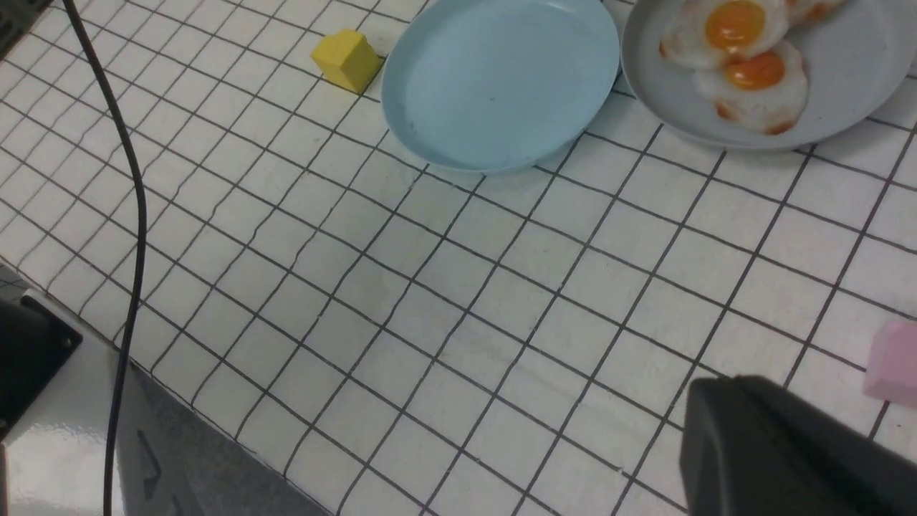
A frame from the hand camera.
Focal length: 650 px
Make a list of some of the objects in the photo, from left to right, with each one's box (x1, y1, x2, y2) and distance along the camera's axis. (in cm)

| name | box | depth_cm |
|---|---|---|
| yellow cube | [311, 29, 382, 94] | 52.3 |
| light blue plate | [382, 0, 620, 173] | 51.4 |
| gray plate | [621, 0, 917, 150] | 44.3 |
| fried egg | [659, 0, 789, 70] | 47.0 |
| fried egg | [693, 41, 808, 135] | 44.3 |

